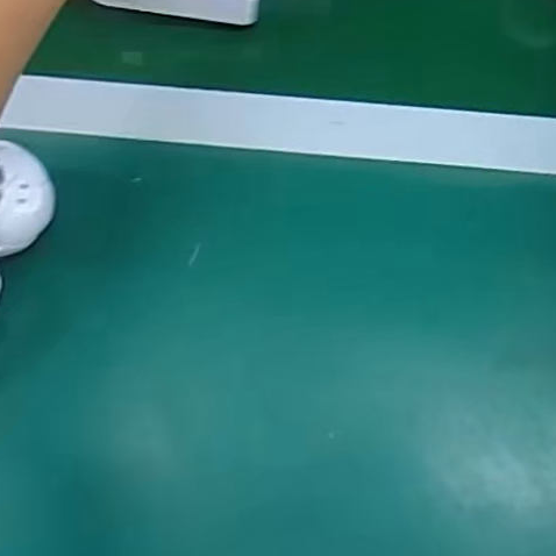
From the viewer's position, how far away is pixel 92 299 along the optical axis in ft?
1.397

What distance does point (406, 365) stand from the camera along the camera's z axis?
0.430 metres

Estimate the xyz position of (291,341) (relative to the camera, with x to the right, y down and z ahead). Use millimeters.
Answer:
(10, 41, 449)

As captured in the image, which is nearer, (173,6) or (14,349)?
(14,349)

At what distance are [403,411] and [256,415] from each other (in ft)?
0.304

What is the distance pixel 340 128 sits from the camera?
0.423 meters

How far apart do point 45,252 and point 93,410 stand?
9.7 cm

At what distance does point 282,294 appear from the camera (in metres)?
0.451

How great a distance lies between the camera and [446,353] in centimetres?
42.0

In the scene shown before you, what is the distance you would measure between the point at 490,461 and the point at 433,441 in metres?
0.036

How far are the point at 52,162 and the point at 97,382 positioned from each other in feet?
0.434

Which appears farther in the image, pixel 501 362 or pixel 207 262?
pixel 207 262

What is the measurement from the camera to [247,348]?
44.7cm

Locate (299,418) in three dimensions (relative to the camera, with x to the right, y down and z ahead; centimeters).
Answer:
(1.5, 8.9, 44.1)

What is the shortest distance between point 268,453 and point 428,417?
0.337 ft

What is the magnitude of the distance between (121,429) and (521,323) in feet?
0.808

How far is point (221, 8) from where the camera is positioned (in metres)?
0.446

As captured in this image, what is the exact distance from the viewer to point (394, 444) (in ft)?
1.401

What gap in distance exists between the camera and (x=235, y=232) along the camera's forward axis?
0.448 m

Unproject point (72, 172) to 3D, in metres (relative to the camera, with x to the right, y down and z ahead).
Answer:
(-0.120, -0.063, 0.414)

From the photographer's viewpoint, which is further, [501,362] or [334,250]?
[334,250]
